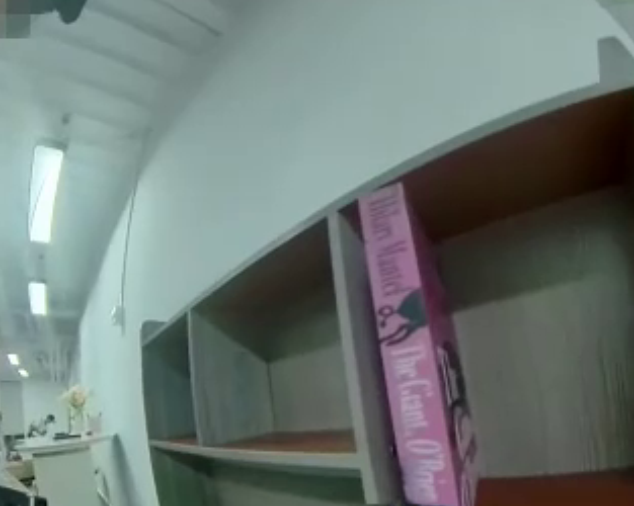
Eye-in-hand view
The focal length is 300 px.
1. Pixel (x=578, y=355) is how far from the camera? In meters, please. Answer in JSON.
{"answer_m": 0.201}
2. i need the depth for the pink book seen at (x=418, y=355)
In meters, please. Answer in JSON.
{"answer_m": 0.155}
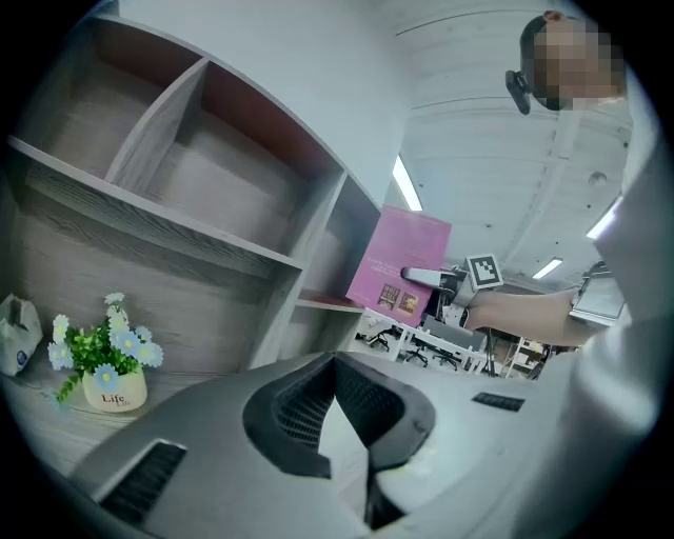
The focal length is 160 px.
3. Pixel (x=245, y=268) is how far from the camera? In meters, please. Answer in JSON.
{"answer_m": 0.337}
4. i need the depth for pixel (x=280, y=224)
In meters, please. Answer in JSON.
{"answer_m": 0.382}
